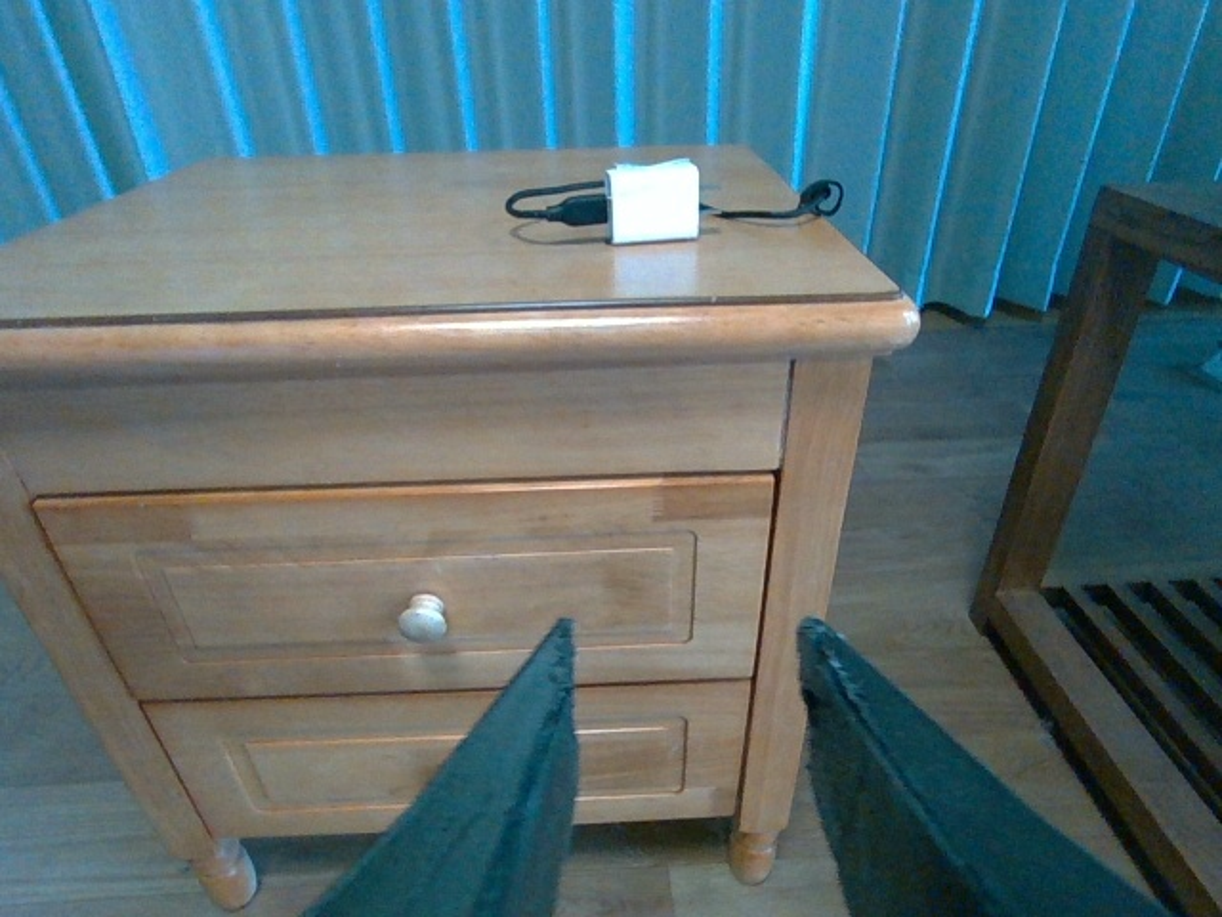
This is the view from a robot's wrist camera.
Q1. Width of the knob please.
A1. 2.4 cm

Q2. Which is further off, the knob or the dark wooden rack?
A2. The dark wooden rack

